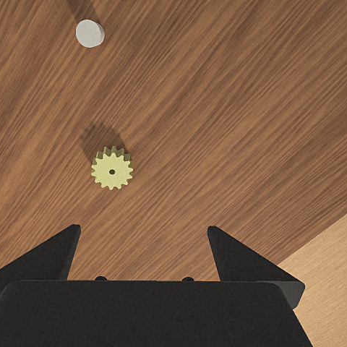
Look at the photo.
Operator: Can you tell how far the cylinder is from the camera?
A) 5.0cm
B) 23.3cm
C) 10.8cm
D) 50.3cm
Robot: B
Operator: Distance and direction, both horizontal and vertical, from the gripper's aim to the cylinder?
A) right by 4.9cm, then down by 10.5cm
B) left by 4.9cm, then up by 10.5cm
C) left by 4.9cm, then down by 10.5cm
D) right by 4.9cm, then up by 10.5cm
Robot: B
Operator: Which direction and how far sideways to align the fingertips with the gear?
A) left by 4.0cm
B) right by 4.0cm
Robot: A
Operator: What's the forward offset of the gear from the fingertips along the tool axis?
A) 17.1cm
B) 9.2cm
Robot: A
